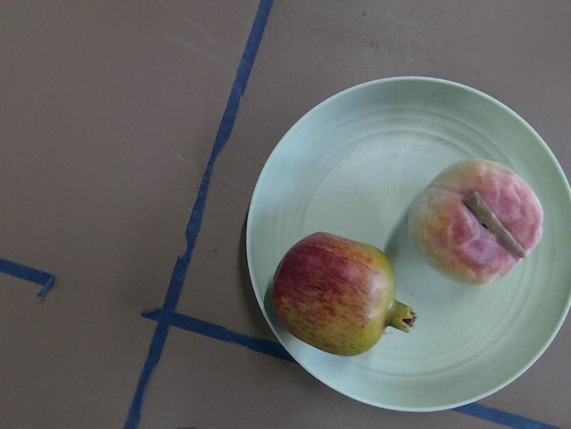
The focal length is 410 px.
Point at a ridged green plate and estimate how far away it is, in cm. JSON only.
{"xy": [345, 173], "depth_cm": 30.6}
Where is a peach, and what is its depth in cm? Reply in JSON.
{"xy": [475, 222], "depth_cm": 24.0}
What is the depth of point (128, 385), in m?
0.305
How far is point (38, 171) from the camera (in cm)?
31.8
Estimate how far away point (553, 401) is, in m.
0.300
